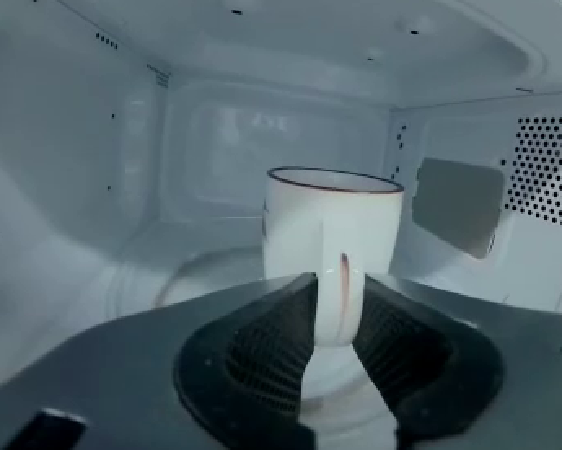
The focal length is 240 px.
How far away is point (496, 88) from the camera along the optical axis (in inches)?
4.24

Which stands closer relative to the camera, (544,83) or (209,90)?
(544,83)

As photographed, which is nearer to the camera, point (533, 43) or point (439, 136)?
point (533, 43)

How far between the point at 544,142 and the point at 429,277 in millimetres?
159

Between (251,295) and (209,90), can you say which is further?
(209,90)

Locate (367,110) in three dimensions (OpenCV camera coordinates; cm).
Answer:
(10.8, -14.4, 27.4)

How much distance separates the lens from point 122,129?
20.7 cm

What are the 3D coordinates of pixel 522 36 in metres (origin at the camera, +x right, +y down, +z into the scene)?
(0.089, -0.065, 0.045)

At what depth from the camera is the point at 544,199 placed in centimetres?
9.7

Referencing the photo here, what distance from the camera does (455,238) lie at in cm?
18.1

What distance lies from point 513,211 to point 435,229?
8.7 centimetres

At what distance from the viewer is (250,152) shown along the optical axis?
0.942ft

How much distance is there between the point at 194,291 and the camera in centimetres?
19.1

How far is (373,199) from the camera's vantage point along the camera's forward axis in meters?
0.10

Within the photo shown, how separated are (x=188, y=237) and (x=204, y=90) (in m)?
0.16

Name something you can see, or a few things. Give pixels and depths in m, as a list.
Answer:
- cup (329, 217): 0.108 m

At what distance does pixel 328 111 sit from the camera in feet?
0.90

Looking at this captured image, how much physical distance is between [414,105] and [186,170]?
27.3cm
